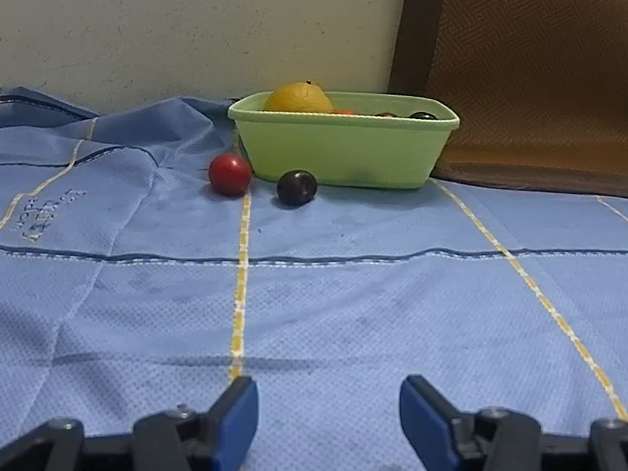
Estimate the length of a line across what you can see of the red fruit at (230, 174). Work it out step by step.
True size ≈ 2.9 cm
Opposite edges: (208, 166), (249, 182)
Apparent size = √((249 − 208)² + (182 − 166)²) = 44 px
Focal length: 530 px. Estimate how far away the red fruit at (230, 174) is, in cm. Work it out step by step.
Depth = focal length × true size / apparent size = 530 × 2.9 / 44 = 34.9 cm
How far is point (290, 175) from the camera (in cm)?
34.1
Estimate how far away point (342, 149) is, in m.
0.367
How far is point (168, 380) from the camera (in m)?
0.184
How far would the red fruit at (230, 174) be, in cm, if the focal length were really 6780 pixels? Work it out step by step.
Depth = focal length × true size / apparent size = 6780 × 2.9 / 44 = 446.9 cm
